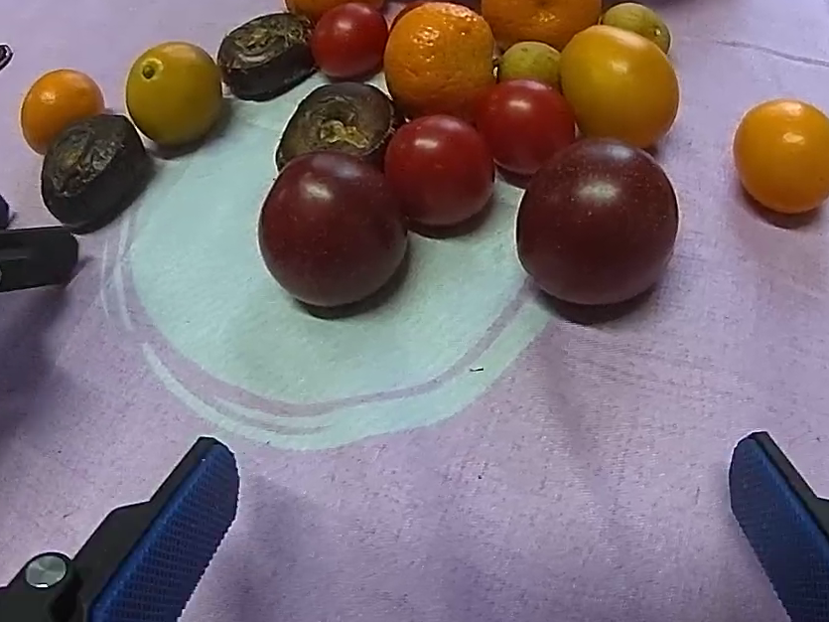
**Question:** Cutting a strip off one side of this photo to lose the dark red fruit at pixel (596, 222) but keep the dark brown fruit at pixel (347, 118), which side should I cut, right or left?
**Answer:** Right

**Question:** If this photo were flipped vertically, top to bottom, would the small orange fruit at pixel (62, 95) be on the left or right side of the dark brown fruit at pixel (347, 118)?
**Answer:** Left

**Question:** Turn the image a quarter turn counterclockwise. Which of the dark red fruit at pixel (596, 222) or the small orange fruit at pixel (62, 95) would then be further left?
**Answer:** The small orange fruit

**Question:** If the robot shifts sideways to the camera's right, does it go toward or away from the small orange fruit at pixel (62, 95)?
**Answer:** Away from

**Question:** Cropping in from just one edge, from which edge, bottom or top, would the dark brown fruit at pixel (347, 118) survive longer than the dark red fruit at pixel (596, 222)?
**Answer:** Bottom

**Question:** Which way should a virtual pan shift the view, right or left, so that the dark red fruit at pixel (596, 222) drifts toward the centre?
**Answer:** Right

